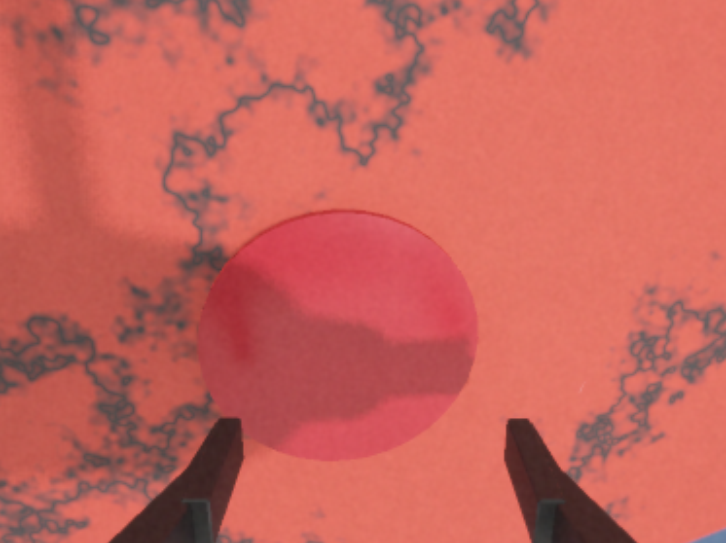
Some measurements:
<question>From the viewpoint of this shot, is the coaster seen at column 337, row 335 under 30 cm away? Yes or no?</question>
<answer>yes</answer>
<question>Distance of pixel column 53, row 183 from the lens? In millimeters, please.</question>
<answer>~163 mm</answer>
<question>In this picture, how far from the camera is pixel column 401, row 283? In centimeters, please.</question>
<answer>~18.1 cm</answer>
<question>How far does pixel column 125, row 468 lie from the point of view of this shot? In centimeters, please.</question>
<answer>~20.1 cm</answer>
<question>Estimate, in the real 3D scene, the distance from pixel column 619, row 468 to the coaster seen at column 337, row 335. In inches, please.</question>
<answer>~4.9 in</answer>
